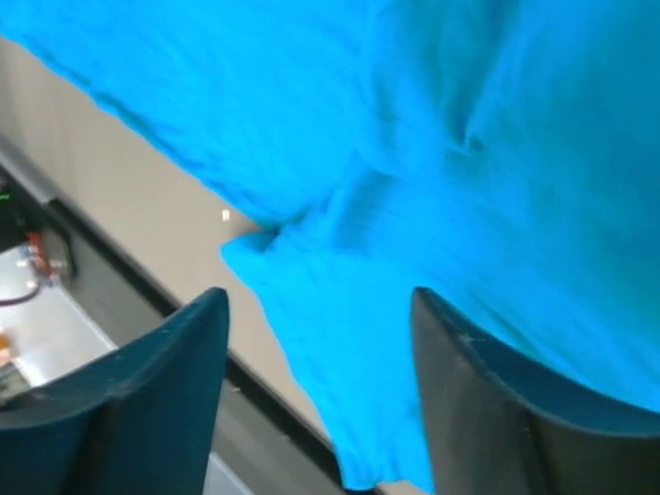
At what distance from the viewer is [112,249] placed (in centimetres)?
46.6

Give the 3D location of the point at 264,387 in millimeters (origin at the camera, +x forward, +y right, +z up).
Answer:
(384, -46, -98)

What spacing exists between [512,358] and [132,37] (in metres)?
0.277

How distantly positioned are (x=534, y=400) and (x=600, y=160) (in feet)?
0.350

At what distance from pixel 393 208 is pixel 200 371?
12.6 cm

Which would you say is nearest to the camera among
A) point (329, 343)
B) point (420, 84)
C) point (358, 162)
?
point (420, 84)

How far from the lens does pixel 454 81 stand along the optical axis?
16.2cm

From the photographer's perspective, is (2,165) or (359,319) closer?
(359,319)

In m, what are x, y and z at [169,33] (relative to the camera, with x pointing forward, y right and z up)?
(0.268, -0.081, 0.109)

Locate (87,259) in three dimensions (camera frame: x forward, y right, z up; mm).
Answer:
(500, -225, -11)

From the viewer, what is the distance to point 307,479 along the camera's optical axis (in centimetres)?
39.6

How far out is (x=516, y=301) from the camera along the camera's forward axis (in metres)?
0.204

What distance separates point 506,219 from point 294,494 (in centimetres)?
31.7

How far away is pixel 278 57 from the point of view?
8.93 inches

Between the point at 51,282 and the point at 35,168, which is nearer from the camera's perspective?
the point at 35,168

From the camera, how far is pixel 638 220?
0.516ft

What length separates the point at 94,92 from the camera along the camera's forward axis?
0.346 m

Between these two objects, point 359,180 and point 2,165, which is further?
point 2,165

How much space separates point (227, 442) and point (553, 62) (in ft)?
1.342

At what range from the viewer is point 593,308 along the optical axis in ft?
0.600

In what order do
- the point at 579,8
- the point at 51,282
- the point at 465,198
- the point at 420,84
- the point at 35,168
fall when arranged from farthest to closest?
the point at 51,282 → the point at 35,168 → the point at 465,198 → the point at 420,84 → the point at 579,8

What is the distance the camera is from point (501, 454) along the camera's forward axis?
0.076m

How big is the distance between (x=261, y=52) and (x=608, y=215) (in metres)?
0.154
